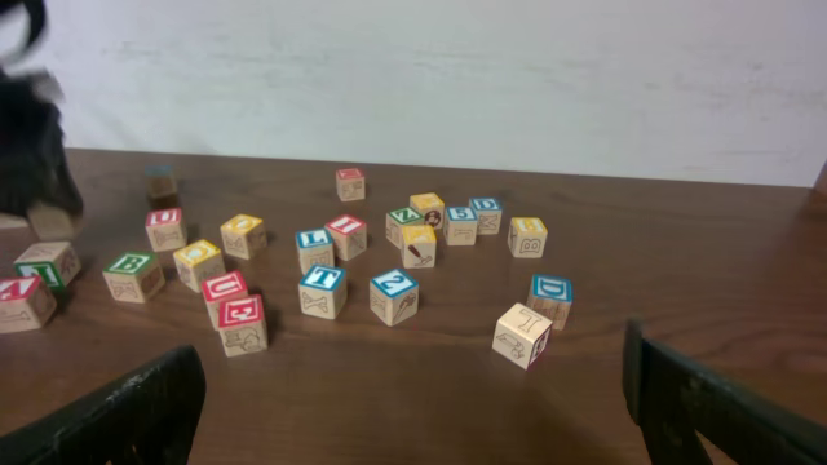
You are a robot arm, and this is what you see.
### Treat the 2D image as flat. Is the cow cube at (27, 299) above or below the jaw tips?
above

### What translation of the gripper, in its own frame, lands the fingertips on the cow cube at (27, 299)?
left by 286 mm / down by 104 mm / forward by 187 mm

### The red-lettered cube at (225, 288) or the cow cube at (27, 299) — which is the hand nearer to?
red-lettered cube

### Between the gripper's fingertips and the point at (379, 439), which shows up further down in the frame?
the point at (379, 439)

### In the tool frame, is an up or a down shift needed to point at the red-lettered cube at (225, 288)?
down

